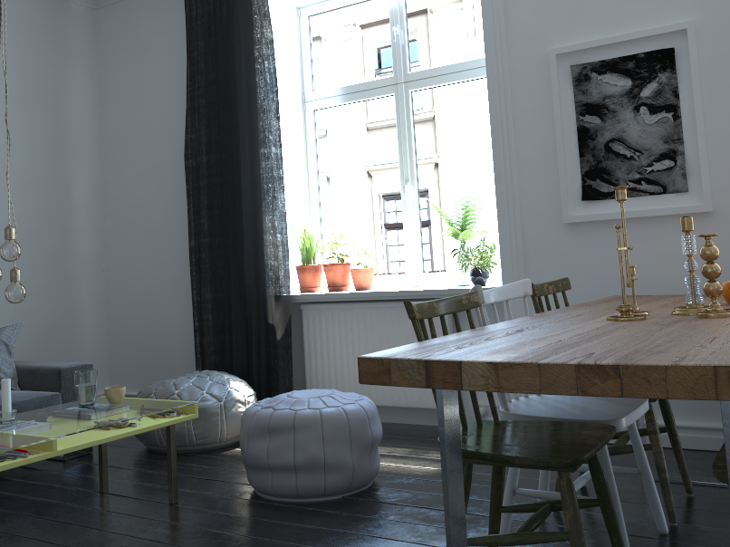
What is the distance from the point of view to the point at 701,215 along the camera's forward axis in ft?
12.2

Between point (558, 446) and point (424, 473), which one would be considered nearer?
point (558, 446)

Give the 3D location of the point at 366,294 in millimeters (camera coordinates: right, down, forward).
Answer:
(7, 119, 4639)

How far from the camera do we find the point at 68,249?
221 inches

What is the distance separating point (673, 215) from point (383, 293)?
5.27 ft

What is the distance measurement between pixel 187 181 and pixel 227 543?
2.93 m

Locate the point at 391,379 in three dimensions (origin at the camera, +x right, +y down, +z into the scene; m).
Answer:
(0.06, 0.23, 1.81)

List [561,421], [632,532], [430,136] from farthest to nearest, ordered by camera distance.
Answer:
[430,136], [632,532], [561,421]

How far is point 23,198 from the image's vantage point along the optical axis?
530cm

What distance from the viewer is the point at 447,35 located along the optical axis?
4864 millimetres

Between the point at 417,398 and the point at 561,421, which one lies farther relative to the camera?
the point at 417,398

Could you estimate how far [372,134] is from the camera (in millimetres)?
5178

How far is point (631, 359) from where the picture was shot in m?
1.60

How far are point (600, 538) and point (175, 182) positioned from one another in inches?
148

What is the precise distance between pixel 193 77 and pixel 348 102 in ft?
3.42

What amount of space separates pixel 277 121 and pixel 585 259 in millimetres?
2026

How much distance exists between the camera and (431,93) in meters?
4.94

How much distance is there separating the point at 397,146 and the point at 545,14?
138cm

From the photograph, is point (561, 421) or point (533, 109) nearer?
point (561, 421)

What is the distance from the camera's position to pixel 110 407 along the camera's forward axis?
30.5ft

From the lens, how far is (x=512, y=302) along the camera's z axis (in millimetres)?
4187

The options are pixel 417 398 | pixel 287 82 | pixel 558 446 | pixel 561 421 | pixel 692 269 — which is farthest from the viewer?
pixel 287 82

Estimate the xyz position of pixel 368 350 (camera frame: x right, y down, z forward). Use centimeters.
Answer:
(2, 45, 472)
